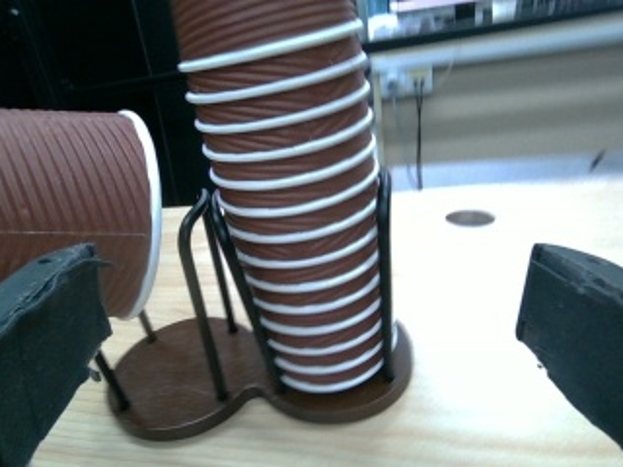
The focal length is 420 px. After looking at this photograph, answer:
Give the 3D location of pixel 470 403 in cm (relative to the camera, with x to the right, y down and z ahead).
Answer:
(9.0, 9.7, 25.0)

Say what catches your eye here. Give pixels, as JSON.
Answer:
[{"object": "wire holder", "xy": [205, 283]}]

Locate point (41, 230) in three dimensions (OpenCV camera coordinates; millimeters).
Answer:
(-85, -1, 126)

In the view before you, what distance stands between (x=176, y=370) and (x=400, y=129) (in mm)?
1393

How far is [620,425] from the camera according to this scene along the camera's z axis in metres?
0.07

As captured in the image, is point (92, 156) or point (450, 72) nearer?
point (92, 156)

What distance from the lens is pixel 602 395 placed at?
0.07 metres

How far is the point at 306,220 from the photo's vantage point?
198 mm

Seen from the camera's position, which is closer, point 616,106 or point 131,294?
point 131,294

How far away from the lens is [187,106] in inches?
55.87

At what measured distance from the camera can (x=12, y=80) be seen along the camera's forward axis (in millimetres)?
1157

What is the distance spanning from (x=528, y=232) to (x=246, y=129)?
1.100 ft

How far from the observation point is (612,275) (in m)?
0.07

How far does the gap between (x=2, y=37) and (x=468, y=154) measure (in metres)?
1.50

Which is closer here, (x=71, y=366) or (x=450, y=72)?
(x=71, y=366)

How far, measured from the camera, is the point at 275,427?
24.9 cm

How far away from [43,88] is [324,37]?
1.36 meters

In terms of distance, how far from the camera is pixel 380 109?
151.5 cm
